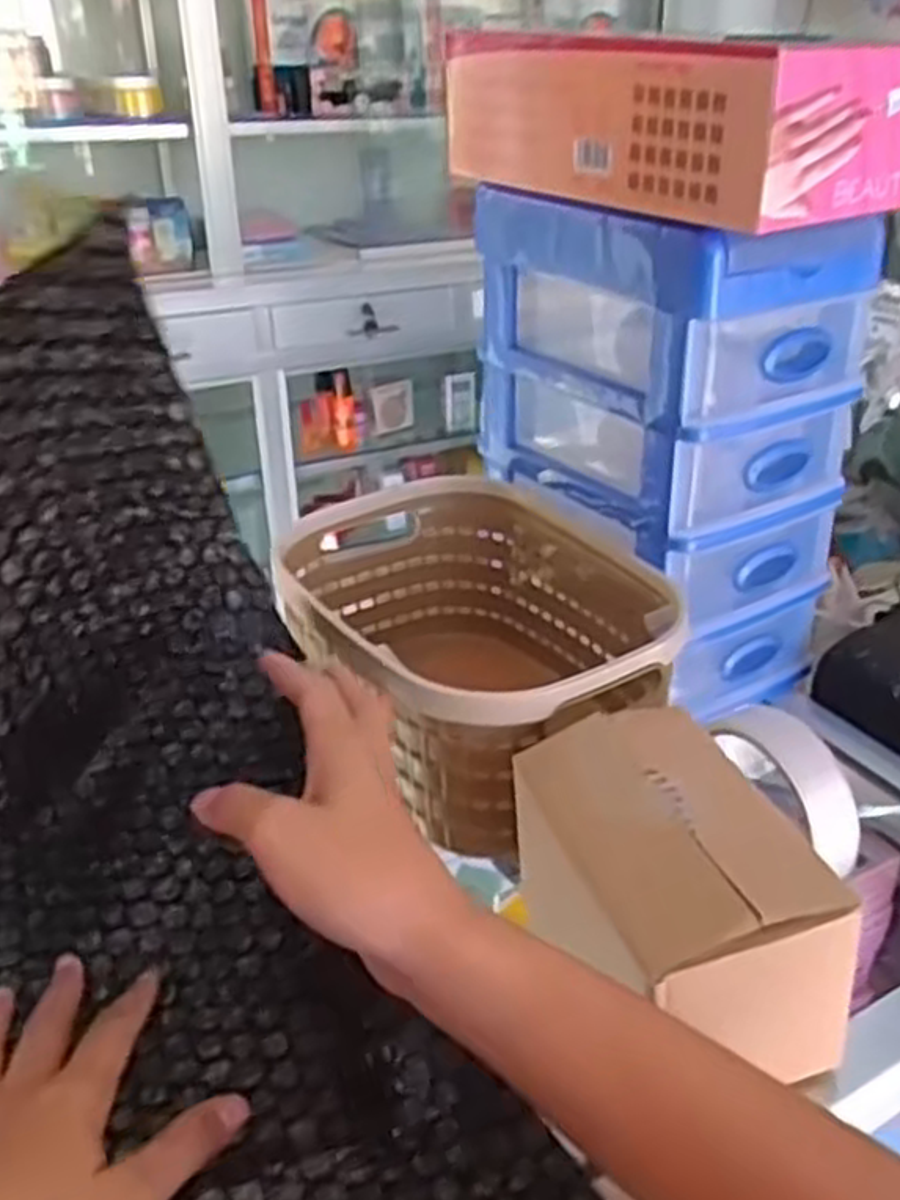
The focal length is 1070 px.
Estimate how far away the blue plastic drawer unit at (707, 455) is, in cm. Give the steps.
Edge pixels: (697, 227), (697, 715)
True span ≈ 27.8 cm
Apparent span = 715 − 227 = 488 px
Depth = focal length × true span / apparent span = 1070 × 27.8 / 488 = 61.0 cm
